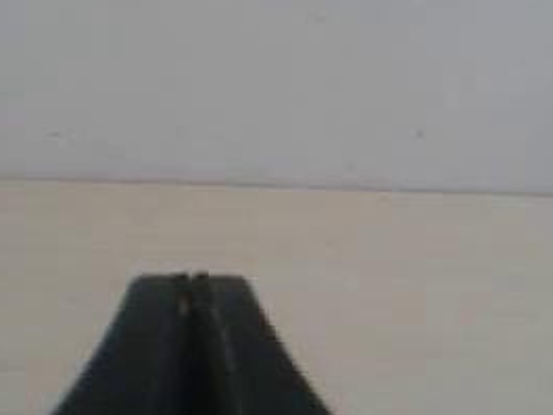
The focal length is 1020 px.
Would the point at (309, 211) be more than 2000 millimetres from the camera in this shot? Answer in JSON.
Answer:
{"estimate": false}
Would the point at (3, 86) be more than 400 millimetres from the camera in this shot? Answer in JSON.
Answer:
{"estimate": true}
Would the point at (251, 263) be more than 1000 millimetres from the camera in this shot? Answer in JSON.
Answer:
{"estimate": false}
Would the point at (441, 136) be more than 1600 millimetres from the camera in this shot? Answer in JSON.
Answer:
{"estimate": false}
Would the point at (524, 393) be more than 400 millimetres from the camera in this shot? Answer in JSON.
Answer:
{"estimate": true}
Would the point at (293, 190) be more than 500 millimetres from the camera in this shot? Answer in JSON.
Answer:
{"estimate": true}
